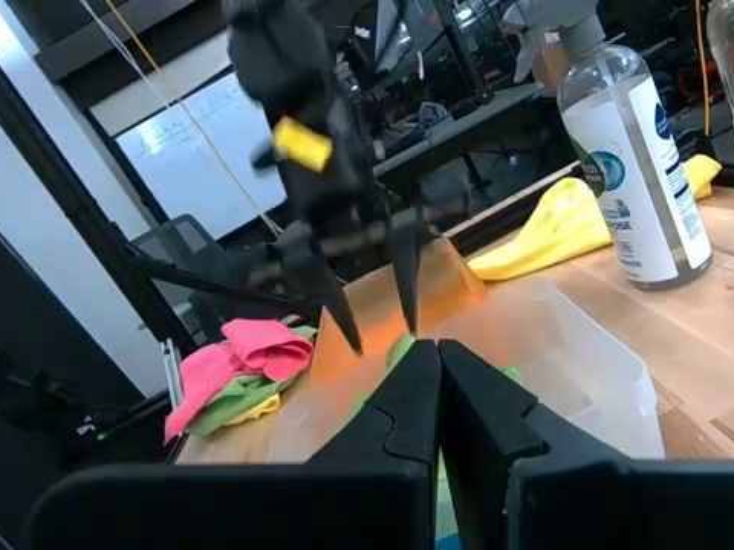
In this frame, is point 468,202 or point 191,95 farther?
point 191,95

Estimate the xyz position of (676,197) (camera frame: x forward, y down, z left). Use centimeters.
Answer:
(38.6, -6.2, -24.9)

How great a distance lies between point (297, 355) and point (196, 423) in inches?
5.96

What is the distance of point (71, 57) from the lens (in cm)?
357.0

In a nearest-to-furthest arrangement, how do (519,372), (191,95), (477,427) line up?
1. (477,427)
2. (519,372)
3. (191,95)

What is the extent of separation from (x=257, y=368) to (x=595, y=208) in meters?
0.461

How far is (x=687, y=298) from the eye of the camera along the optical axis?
1.286ft

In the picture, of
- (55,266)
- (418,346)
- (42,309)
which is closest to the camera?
(418,346)

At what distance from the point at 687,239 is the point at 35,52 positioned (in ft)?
14.128

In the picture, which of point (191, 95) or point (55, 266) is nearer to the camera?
point (55, 266)

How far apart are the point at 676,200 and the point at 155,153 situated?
12.790 ft

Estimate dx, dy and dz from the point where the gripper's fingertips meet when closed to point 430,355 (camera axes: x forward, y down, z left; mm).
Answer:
(-12, -3, 4)

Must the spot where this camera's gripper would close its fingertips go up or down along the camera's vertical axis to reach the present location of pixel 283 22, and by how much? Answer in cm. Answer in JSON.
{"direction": "up", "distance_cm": 17.4}

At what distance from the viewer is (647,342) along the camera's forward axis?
1.218 feet

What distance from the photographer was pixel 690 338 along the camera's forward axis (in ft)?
1.154

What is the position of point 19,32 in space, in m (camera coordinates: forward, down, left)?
(3.497, -1.652, 2.368)

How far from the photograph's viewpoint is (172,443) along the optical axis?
68.8 cm

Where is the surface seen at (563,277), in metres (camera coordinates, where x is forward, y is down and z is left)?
(0.535, 0.003, -0.216)

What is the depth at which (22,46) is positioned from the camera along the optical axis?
3514 millimetres

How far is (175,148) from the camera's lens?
12.317ft

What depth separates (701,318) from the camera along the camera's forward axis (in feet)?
1.193

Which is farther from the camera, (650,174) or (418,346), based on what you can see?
(650,174)

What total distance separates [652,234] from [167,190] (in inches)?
151.78

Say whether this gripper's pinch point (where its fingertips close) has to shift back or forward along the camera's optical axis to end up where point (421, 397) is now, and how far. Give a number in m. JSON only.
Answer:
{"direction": "back", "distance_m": 0.032}

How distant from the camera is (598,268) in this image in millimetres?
515

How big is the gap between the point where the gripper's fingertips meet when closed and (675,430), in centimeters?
26.0

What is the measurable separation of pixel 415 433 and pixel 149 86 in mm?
4164
